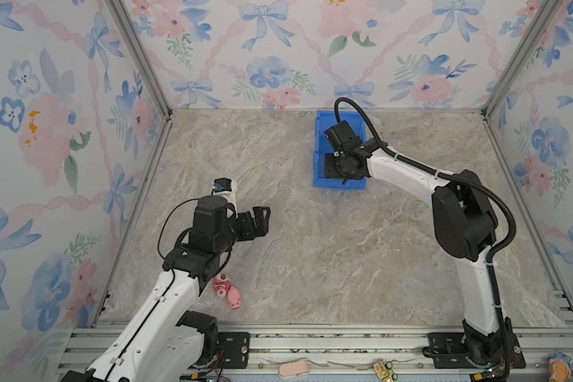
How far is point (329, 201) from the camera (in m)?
1.00
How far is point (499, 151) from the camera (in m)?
1.17
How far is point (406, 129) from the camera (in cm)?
117.4
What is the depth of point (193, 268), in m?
0.58
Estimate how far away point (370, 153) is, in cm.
70.8
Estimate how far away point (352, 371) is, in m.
0.74
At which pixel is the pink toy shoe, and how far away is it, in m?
(221, 285), 0.806 m
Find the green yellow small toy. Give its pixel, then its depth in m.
(384, 370), 0.711 m
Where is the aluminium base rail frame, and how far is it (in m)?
(288, 361), 0.730 m
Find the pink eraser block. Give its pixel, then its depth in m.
(291, 368), 0.714 m
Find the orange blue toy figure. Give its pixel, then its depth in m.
(561, 366), 0.711 m
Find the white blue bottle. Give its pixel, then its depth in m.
(223, 186), 0.742 m
